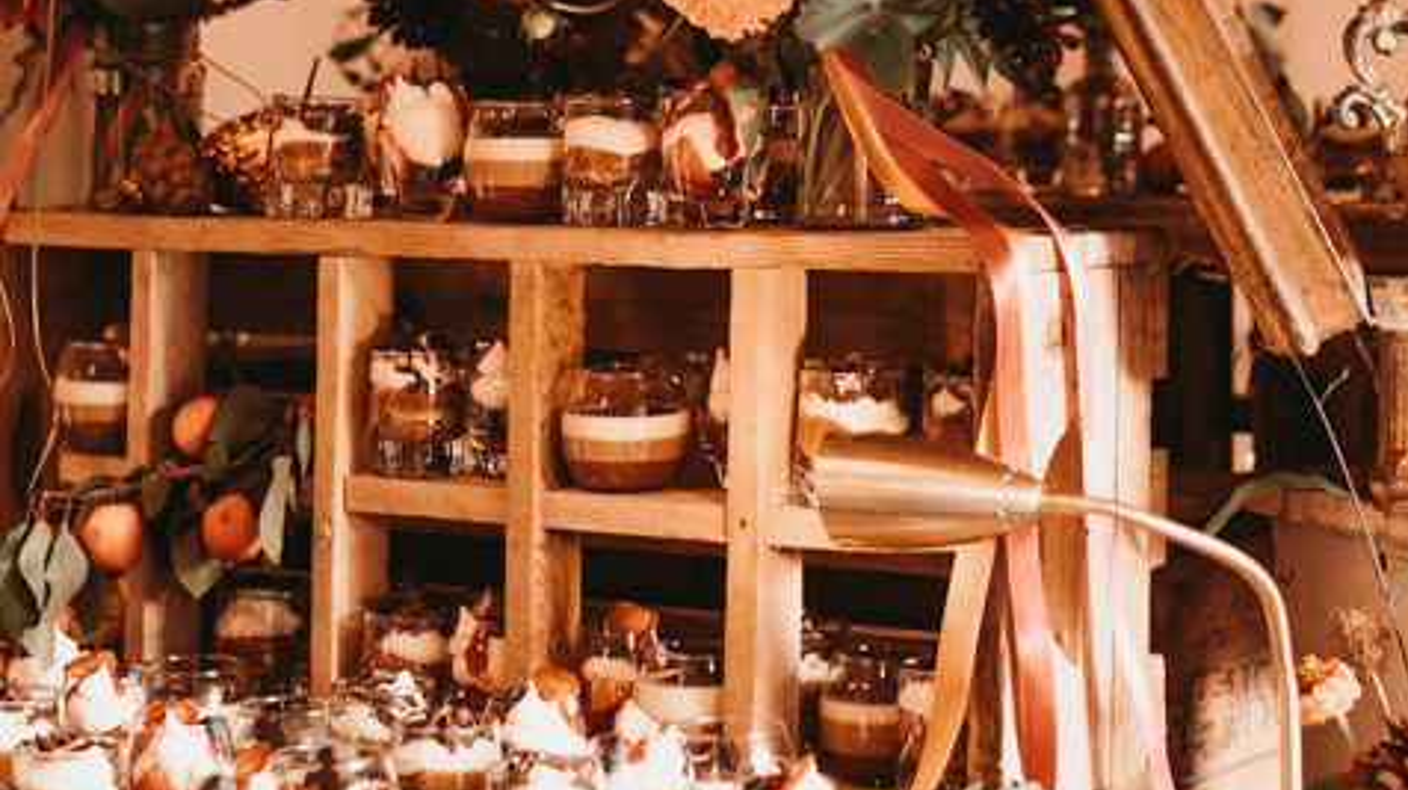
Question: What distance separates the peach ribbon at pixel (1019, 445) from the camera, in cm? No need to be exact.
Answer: Roughly 178 cm.

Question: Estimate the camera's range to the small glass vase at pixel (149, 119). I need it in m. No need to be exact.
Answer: About 2.08 m.

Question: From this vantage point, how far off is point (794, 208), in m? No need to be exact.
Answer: The camera is 1.92 m from point (794, 208).

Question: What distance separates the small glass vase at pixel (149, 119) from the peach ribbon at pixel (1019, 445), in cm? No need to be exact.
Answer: They're about 57 cm apart.

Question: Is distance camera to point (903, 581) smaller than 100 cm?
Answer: no

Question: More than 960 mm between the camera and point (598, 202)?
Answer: yes

